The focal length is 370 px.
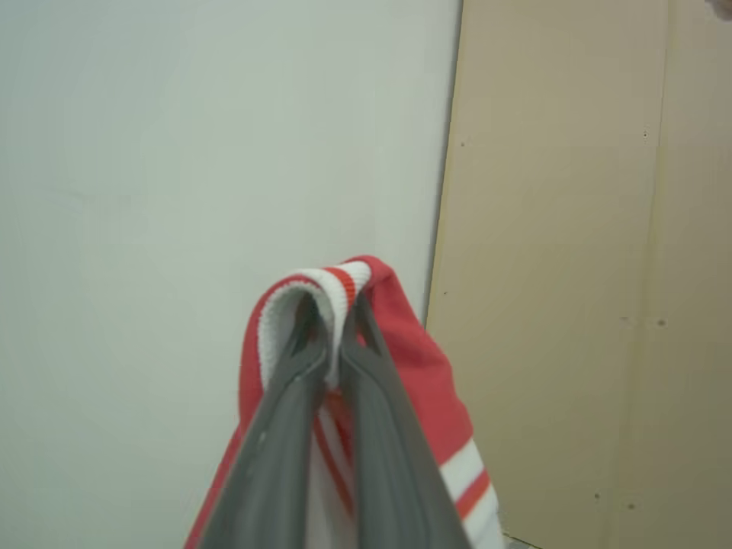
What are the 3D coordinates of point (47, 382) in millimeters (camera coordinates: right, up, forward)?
(-381, -129, 392)

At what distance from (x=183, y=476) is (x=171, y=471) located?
24mm

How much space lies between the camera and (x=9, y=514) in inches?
14.95

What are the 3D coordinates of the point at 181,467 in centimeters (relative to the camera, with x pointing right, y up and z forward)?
(-27.4, -28.7, 50.7)

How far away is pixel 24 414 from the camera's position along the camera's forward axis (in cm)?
39.0

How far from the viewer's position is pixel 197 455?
1.670 feet

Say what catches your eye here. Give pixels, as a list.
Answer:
- tan board (639, 267)
- garment (418, 374)

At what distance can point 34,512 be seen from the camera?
1.321 feet

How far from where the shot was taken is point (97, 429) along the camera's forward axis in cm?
44.1

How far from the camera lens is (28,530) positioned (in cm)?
39.6

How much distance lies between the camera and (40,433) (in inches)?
15.91

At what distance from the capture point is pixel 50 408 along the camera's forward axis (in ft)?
1.34
